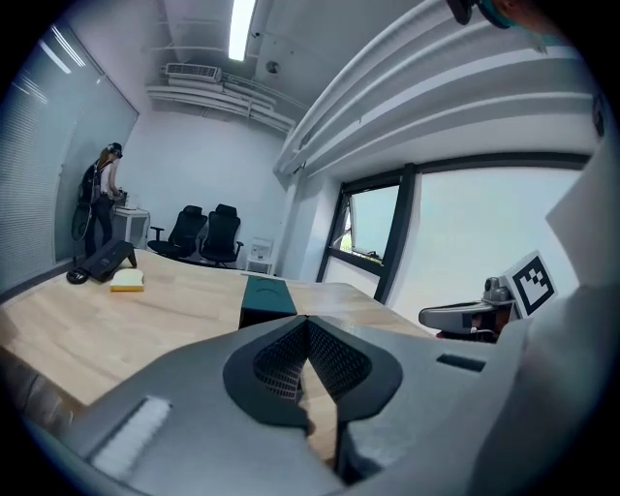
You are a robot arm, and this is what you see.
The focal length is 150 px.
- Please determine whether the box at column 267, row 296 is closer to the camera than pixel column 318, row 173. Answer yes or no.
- yes
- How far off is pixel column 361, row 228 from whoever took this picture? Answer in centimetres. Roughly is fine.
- around 179 centimetres
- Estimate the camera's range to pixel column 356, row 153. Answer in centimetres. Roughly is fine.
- around 125 centimetres
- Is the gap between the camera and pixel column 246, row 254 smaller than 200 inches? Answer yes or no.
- yes
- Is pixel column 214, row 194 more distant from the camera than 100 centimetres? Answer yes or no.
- yes
